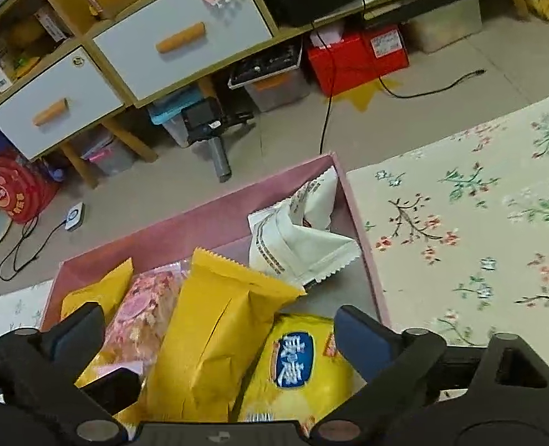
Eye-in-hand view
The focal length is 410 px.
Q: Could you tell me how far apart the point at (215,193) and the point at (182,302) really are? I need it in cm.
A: Approximately 71.5 cm.
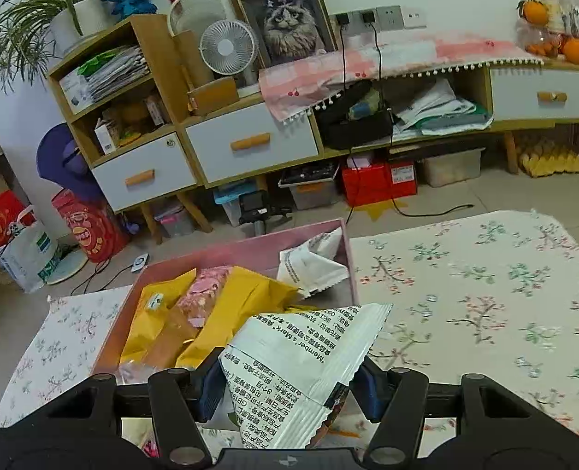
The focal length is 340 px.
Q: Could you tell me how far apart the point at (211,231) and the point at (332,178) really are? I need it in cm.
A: Approximately 48.1 cm.
